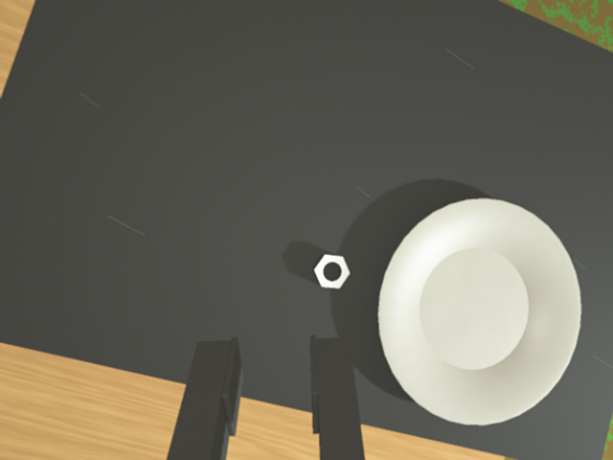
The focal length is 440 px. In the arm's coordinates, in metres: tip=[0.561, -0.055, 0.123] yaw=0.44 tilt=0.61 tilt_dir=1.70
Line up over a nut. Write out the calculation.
Nut: pixel (339, 275)
Going straight down, the gripper lands at: (243, 293)
Error right in the picture ≈ 0.058 m
Error up in the picture ≈ 0.008 m
Picture right, in the arm's axes = (cos(yaw), sin(yaw)) = (cos(0.44), sin(0.44)) = (0.905, 0.426)
Picture up, in the arm's axes = (-sin(yaw), cos(yaw)) = (-0.426, 0.905)
Move = error right × picture right + error up × picture up = 0.058 × (0.905, 0.426) + 0.008 × (-0.426, 0.905) = (0.049, 0.032) m
Goal = tip + move = (0.561, -0.055) + (0.049, 0.032) = (0.610, -0.023) m
Length of the move = √(0.049² + 0.032²) = 0.059 m
Lined up before the move (within 0.02 m)? 0.059 ≥ 0.02, so no
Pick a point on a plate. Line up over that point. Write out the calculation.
Plate: pixel (479, 311)
Going straight down, the gripper lands at: (243, 293)
Error right in the picture ≈ 0.156 m
Error up in the picture ≈ -0.020 m
Picture right, in the arm's axes = (cos(yaw), sin(yaw)) = (cos(0.44), sin(0.44)) = (0.905, 0.426)
Picture up, in the arm's axes = (-sin(yaw), cos(yaw)) = (-0.426, 0.905)
Move = error right × picture right + error up × picture up = 0.156 × (0.905, 0.426) + (-0.020) × (-0.426, 0.905) = (0.150, 0.048) m
Goal = tip + move = (0.561, -0.055) + (0.150, 0.048) = (0.711, -0.007) m
Length of the move = √(0.150² + 0.048²) = 0.157 m
Lined up before the move (within 0.02 m)? 0.157 ≥ 0.02, so no
